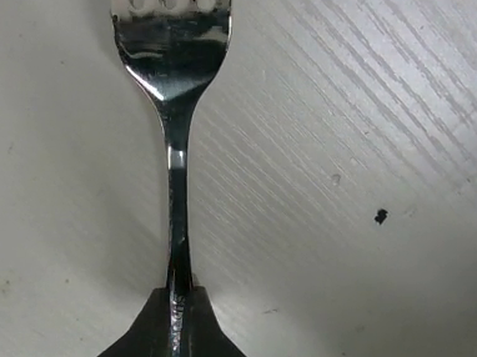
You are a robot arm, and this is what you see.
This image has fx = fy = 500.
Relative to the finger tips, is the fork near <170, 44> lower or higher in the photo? higher
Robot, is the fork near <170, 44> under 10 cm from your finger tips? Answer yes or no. yes
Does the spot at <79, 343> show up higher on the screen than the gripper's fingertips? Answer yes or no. no
